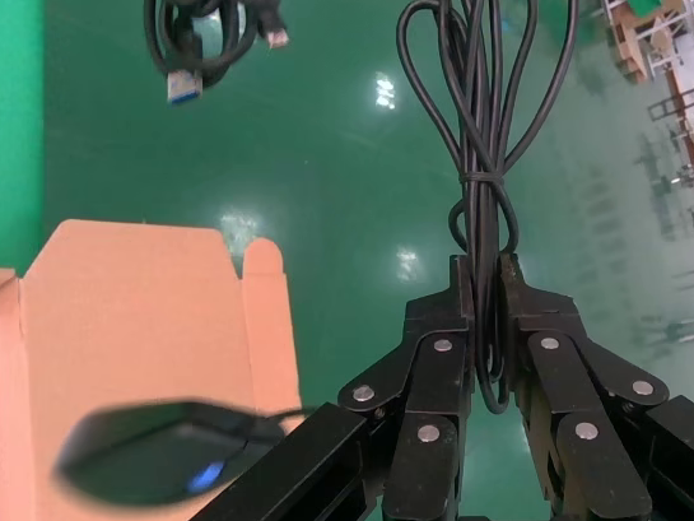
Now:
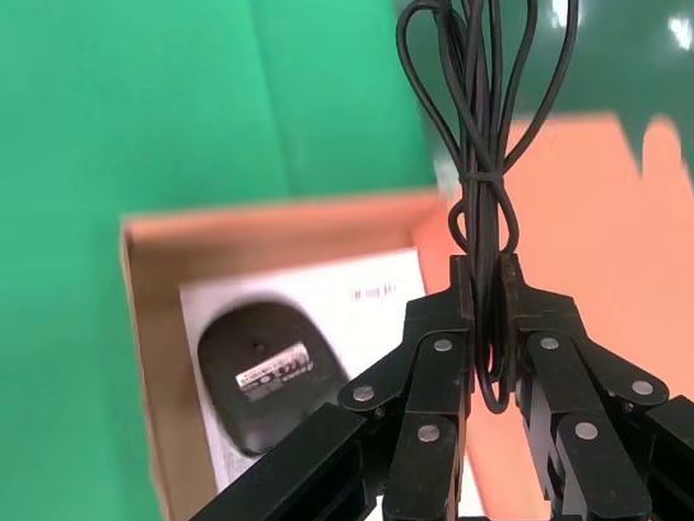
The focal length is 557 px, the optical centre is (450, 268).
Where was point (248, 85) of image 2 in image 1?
out of view
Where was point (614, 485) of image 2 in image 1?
on the gripper
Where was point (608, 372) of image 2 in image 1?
on the gripper
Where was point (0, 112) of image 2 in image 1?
out of view
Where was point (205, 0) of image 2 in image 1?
out of view
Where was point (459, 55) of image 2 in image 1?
on the gripper
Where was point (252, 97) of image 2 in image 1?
out of view
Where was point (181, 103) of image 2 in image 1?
out of view
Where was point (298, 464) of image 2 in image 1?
on the gripper
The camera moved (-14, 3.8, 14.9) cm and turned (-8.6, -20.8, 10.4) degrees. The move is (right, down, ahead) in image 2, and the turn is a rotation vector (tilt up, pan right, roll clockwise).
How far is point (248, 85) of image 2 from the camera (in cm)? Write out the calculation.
In image 1: out of view, so can't triangulate
Depth by eye ≈ 34.9 cm
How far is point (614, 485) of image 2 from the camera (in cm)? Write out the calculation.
In image 1: it moves with the camera, so can't triangulate
Depth by eye ≈ 7.8 cm
